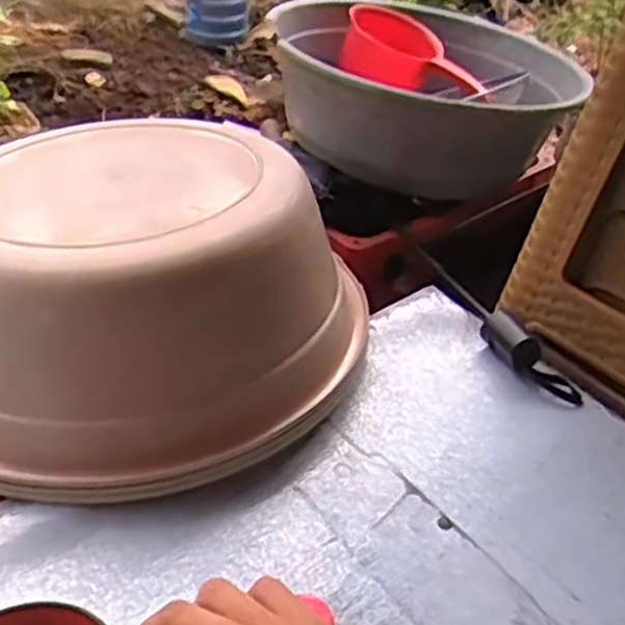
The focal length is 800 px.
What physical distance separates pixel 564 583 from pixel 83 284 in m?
0.408

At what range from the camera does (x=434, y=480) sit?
0.628m

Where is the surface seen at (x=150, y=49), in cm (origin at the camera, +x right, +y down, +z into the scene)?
(-57.0, -92.4, 278.8)

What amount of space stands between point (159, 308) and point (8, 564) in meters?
0.203

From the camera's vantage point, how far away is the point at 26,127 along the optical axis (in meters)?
2.225

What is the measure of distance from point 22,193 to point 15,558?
279mm

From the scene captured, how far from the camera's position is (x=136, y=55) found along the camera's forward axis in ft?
9.101

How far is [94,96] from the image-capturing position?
2.649 metres

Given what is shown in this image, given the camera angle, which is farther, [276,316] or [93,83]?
[93,83]

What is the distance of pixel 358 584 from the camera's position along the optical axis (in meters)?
0.558

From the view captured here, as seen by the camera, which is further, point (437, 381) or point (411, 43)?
point (411, 43)

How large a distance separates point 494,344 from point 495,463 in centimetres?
12.0

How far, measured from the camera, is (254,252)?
59.5 centimetres

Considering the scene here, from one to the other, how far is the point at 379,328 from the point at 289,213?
0.177 m

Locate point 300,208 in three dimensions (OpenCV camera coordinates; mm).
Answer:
(-10, -83, 639)

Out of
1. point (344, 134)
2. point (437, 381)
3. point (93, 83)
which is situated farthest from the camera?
point (93, 83)

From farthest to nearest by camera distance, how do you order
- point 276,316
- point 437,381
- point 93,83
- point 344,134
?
point 93,83 > point 344,134 > point 437,381 > point 276,316

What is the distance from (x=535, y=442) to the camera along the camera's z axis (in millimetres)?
669

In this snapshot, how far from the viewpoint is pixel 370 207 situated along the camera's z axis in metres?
0.959

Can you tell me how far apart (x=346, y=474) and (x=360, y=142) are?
45.0cm

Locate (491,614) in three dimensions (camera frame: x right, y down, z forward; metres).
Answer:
(0.122, 0.206, 0.552)

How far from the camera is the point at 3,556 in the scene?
0.546m
